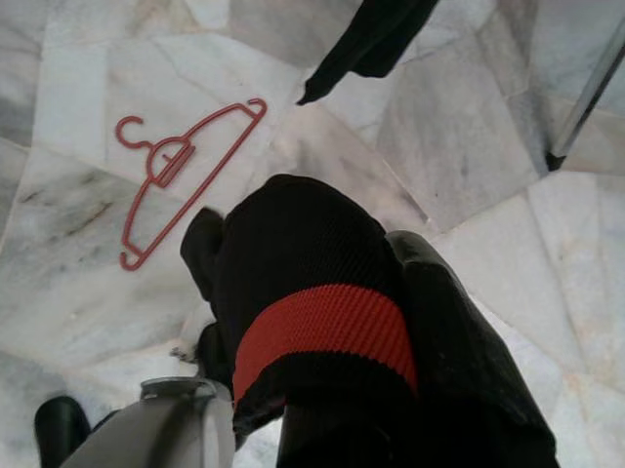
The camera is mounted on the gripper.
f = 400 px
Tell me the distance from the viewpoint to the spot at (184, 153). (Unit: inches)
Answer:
27 inches
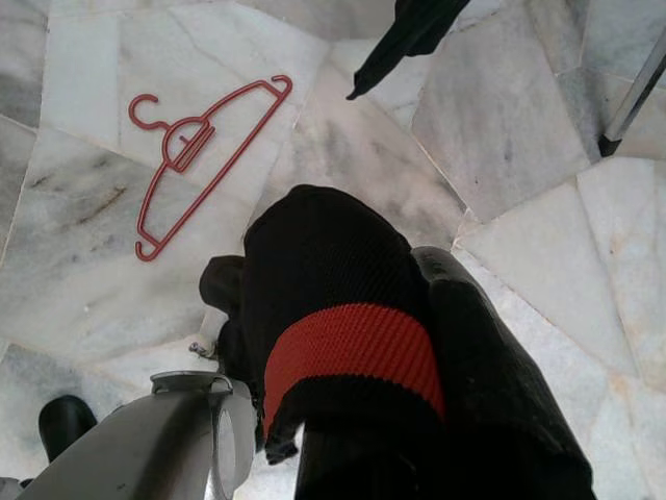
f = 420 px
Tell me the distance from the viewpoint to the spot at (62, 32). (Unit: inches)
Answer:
26 inches
